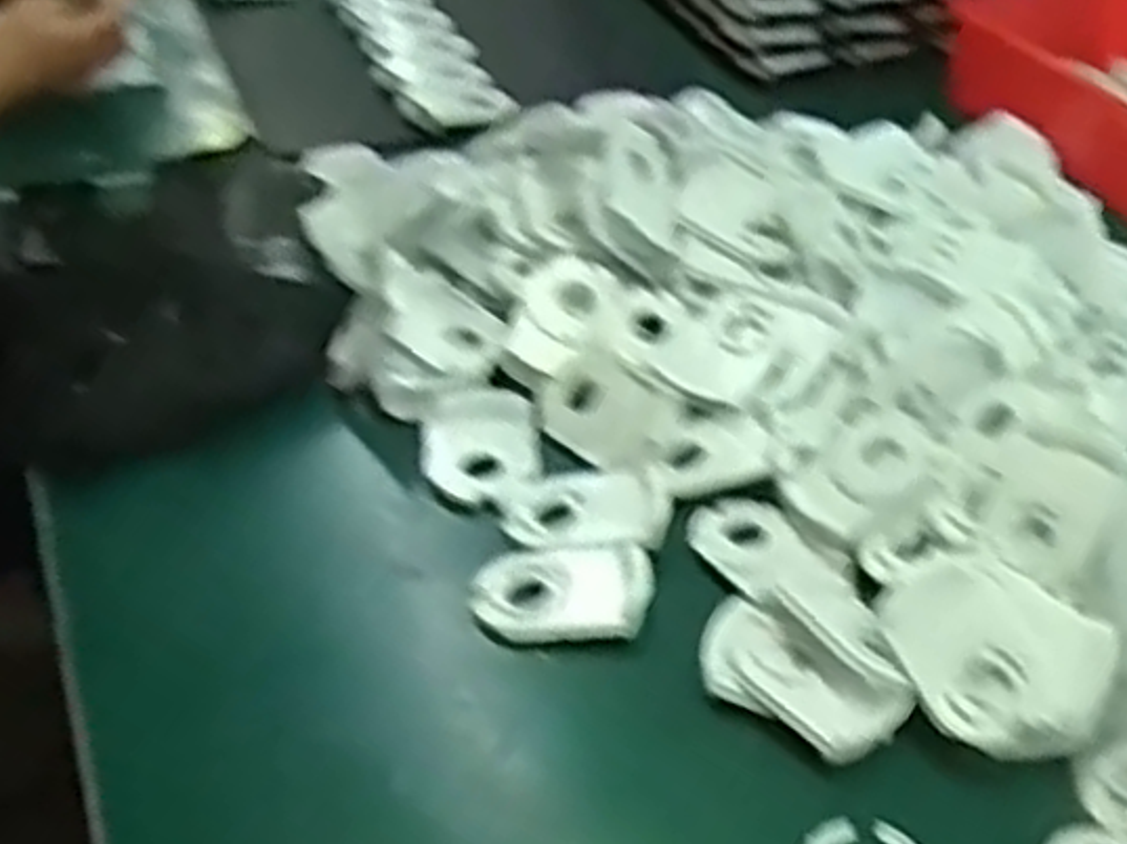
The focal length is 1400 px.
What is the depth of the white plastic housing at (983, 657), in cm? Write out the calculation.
Edges: (886, 642), (1120, 642)
True size ~ 10.5 cm
Size in pixels = 1120 - 886 = 234 px
Distance from the camera = focal length * true size / size in pixels = 1400 * 10.5 / 234 = 62.8 cm
